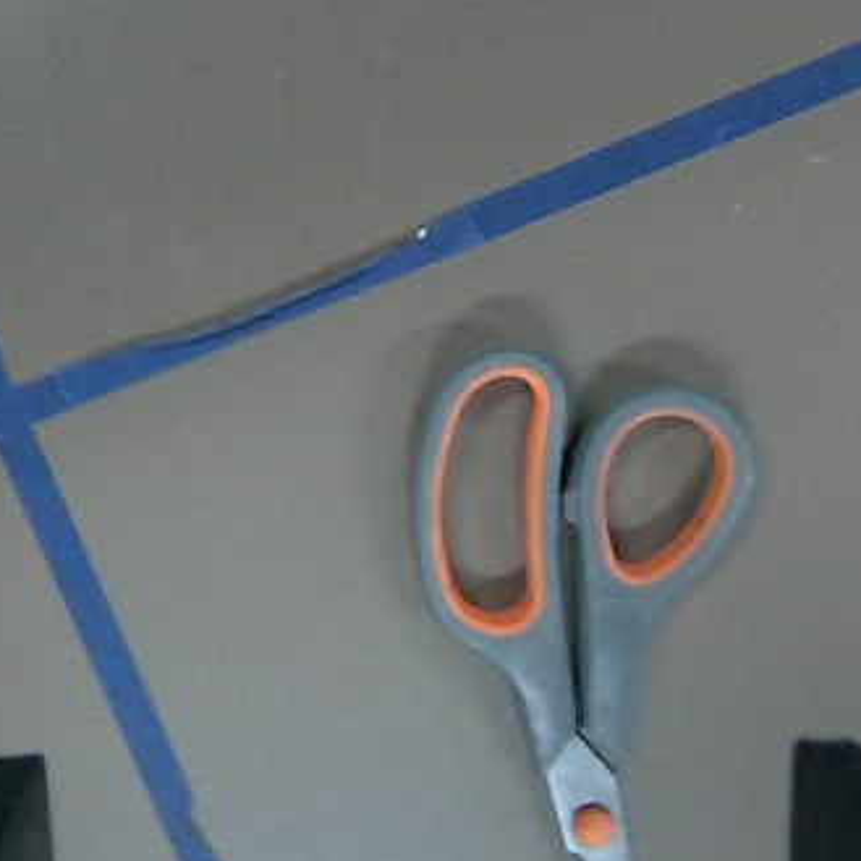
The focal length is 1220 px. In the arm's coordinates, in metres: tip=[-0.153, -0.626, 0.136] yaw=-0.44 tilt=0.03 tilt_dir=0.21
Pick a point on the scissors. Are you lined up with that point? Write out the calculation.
Scissors: at (569, 642)
Where the gripper would land: (365, 527)
Gap right in the image ≈ 0.048 m
Gap up in the image ≈ -0.028 m
Image right, in the arm's axes = (cos(yaw), sin(yaw)) = (cos(-0.44), sin(-0.44)) = (0.905, -0.426)
Image up, in the arm's axes = (-sin(yaw), cos(yaw)) = (0.426, 0.905)
Move = gap right × image right + gap up × image up = 0.048 × (0.905, -0.426) + (-0.028) × (0.426, 0.905) = (0.032, -0.046) m
New position = tip + move = (-0.153, -0.626) + (0.032, -0.046) = (-0.121, -0.672) m
Length of the move = √(0.032² + (-0.046)²) = 0.056 m
Lined up (within 0.02 m)? 0.056 ≥ 0.02, so no
